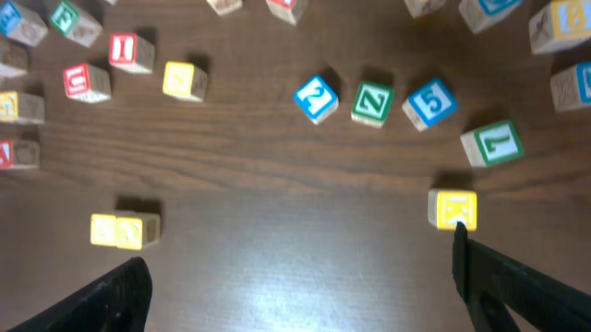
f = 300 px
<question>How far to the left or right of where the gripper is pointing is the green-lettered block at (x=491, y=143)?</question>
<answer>6.2 inches to the right</answer>
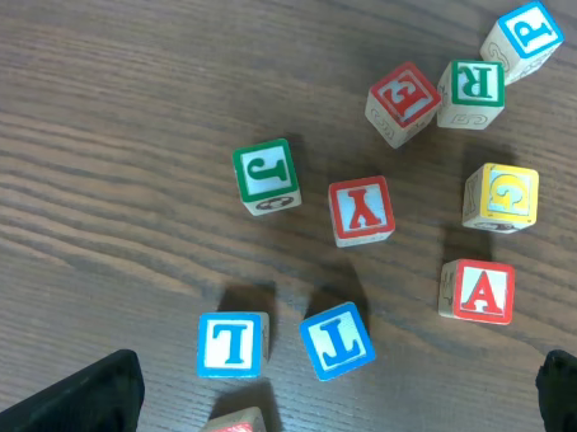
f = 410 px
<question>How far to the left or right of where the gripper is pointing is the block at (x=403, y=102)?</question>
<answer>1.4 inches to the right</answer>
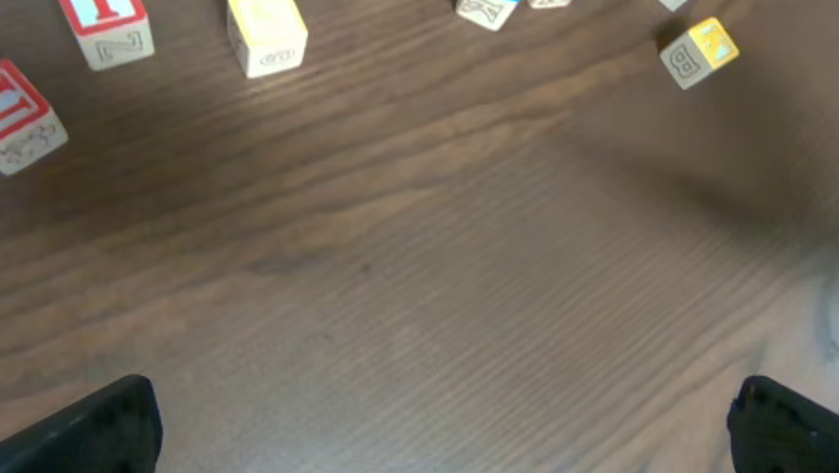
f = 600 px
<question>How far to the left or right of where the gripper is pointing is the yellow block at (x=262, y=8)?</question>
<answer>3.3 inches to the left</answer>
